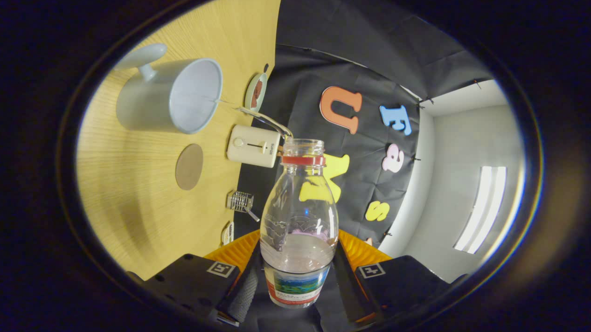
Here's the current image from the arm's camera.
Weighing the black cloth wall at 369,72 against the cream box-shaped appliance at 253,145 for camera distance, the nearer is the cream box-shaped appliance.
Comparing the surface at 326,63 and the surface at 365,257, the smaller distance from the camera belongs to the surface at 365,257.
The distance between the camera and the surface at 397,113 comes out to 101cm.
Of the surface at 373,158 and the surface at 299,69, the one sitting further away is the surface at 373,158.
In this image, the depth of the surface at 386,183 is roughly 108cm.
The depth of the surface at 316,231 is 9cm.
